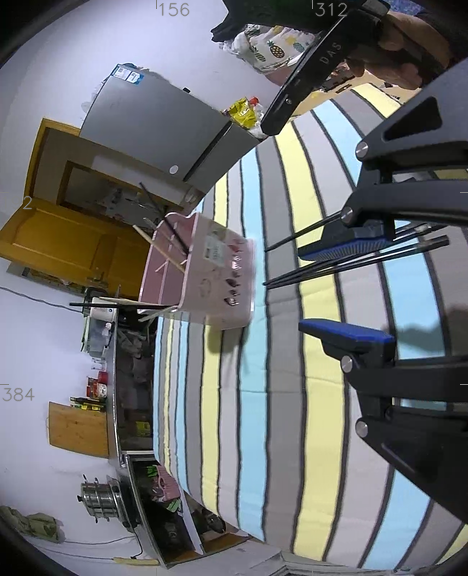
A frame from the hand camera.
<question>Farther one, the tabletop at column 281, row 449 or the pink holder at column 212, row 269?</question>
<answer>The pink holder is deeper.</answer>
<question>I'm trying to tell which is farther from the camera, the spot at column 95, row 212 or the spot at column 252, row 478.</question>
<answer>the spot at column 95, row 212</answer>
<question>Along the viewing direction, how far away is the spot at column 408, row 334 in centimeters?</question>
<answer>Roughly 15.6 cm from the viewpoint.</answer>
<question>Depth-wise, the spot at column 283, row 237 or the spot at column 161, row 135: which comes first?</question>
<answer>The spot at column 283, row 237 is nearer.</answer>
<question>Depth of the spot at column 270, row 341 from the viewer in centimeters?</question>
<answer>27.4 cm, roughly.</answer>
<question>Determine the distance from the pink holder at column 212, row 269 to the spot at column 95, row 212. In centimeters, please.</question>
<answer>Around 373.7 cm.</answer>
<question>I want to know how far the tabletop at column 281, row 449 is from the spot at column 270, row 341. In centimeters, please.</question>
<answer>About 14.0 cm apart.</answer>
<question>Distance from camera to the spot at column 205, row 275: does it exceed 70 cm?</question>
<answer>no</answer>
